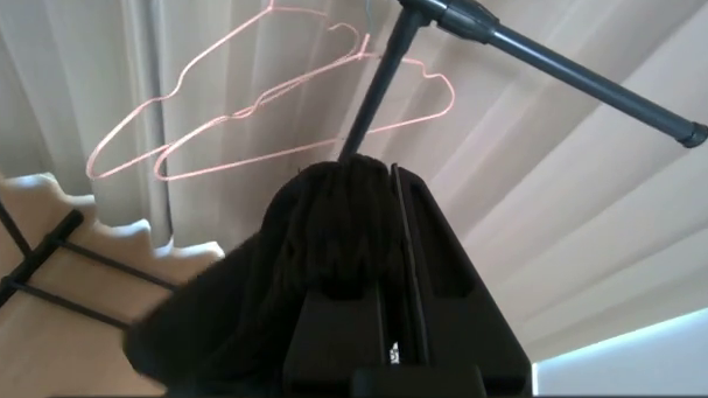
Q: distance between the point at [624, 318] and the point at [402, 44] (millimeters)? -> 1176 millimeters
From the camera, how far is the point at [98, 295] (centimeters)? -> 120.2 centimeters
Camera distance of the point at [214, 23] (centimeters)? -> 72.1 centimeters
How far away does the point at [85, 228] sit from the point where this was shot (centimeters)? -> 131.2 centimeters
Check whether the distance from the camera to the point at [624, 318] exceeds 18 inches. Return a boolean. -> True
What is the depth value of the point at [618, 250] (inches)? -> 35.3 inches
